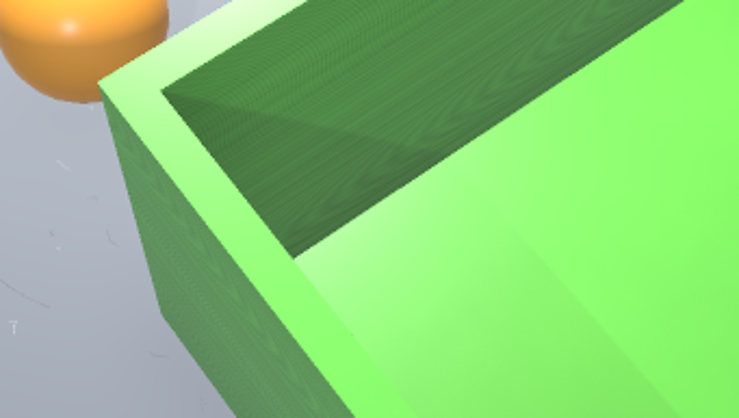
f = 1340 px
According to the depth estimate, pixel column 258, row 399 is forty-three centimetres from the camera.
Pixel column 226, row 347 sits forty-two centimetres from the camera.
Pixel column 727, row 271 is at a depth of fifty-three centimetres.
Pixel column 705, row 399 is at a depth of fifty centimetres.
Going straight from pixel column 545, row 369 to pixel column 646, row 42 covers fifteen centimetres.
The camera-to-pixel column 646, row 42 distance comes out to fifty-seven centimetres.
